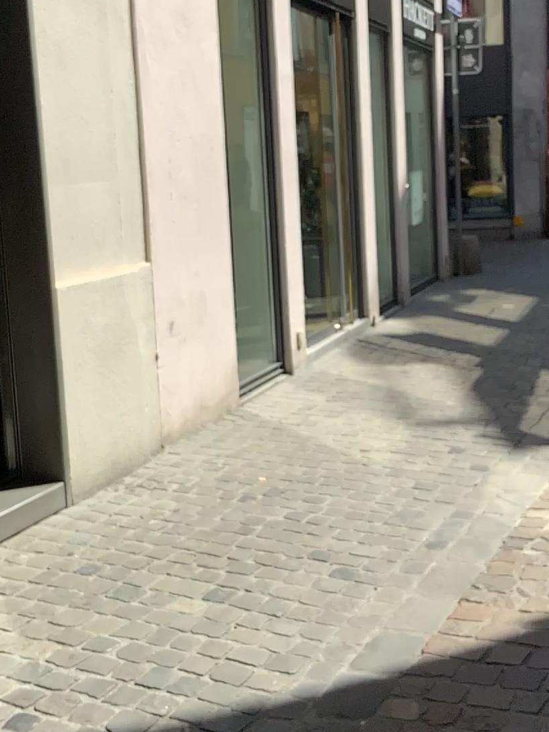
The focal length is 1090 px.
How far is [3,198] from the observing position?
3.99 meters

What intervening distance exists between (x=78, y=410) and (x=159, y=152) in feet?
4.05

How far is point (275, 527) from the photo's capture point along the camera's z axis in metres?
3.86

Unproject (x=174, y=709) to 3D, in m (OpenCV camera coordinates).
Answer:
(-0.24, 0.84, 2.76)

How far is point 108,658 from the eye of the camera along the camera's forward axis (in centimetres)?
301

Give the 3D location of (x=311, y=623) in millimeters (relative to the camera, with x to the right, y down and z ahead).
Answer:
(106, 730, 3161)

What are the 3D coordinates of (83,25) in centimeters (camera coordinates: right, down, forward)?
(-78, -138, 437)

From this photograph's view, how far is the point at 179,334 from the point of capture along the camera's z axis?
4.94 metres

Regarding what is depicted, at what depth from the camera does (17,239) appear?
13.2 feet

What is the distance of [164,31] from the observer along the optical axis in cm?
490

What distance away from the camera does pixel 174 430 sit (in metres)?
4.96

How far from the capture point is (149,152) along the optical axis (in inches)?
187

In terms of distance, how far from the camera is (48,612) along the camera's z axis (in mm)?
3294
